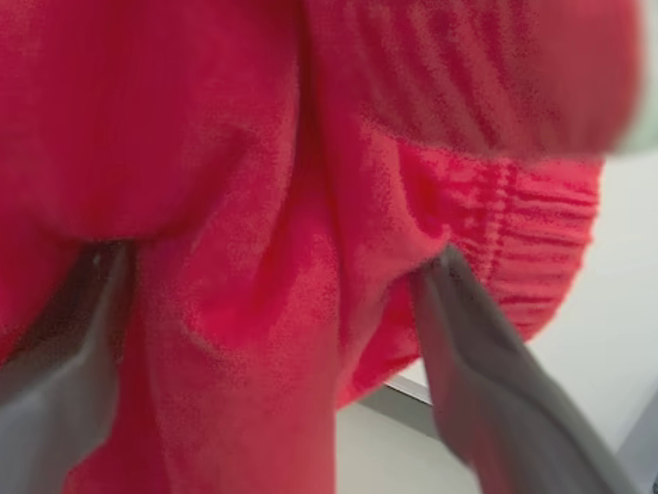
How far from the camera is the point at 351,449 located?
0.820 m

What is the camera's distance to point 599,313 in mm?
732

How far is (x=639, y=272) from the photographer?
2.308 feet

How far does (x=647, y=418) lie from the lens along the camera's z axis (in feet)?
2.482
